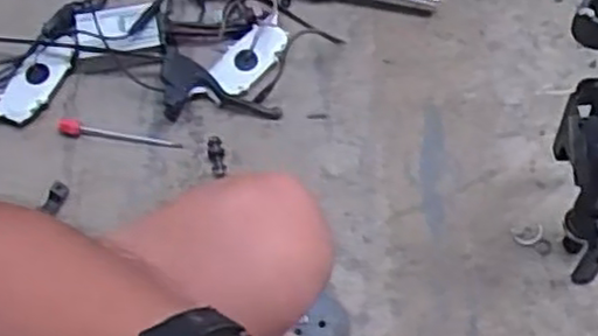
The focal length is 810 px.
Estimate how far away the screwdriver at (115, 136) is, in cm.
98.2
